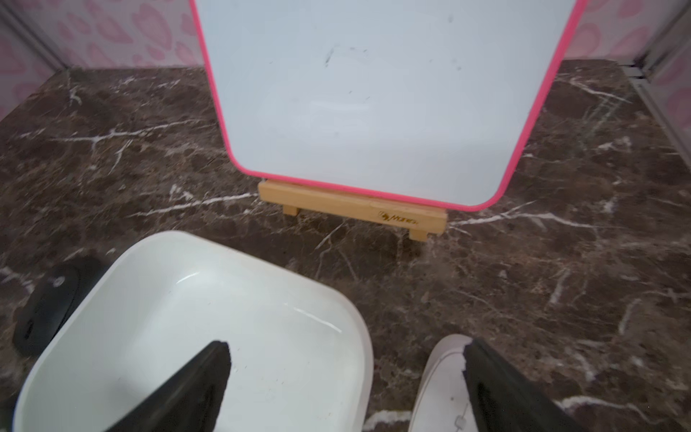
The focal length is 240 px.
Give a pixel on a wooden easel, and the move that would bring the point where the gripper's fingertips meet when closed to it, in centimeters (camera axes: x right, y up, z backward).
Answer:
(351, 209), offset (0.9, 5.8, -14.4)

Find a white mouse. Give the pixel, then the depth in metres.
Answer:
[441, 385], 0.186 metres

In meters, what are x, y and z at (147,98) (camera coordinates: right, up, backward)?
(-0.376, 0.213, -0.466)

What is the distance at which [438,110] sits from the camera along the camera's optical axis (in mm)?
192

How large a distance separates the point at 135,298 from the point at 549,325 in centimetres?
39.5

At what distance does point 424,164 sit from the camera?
8.58 inches

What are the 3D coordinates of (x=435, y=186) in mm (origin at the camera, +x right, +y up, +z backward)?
(87, 27, -226)

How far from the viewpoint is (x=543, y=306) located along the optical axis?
23.2 cm

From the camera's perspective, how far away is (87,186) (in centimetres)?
36.7

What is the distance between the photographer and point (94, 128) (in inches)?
17.18

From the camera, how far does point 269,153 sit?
255 millimetres

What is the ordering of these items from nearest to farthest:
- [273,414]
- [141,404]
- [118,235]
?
[141,404] → [273,414] → [118,235]

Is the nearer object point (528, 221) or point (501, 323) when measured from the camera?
point (501, 323)

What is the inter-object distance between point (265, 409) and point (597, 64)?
0.64 meters

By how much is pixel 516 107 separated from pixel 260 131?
221 millimetres

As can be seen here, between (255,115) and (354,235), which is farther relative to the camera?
(354,235)

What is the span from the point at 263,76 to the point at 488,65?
17.9cm

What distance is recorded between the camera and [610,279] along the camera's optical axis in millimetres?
236

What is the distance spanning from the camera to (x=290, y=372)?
0.23 metres
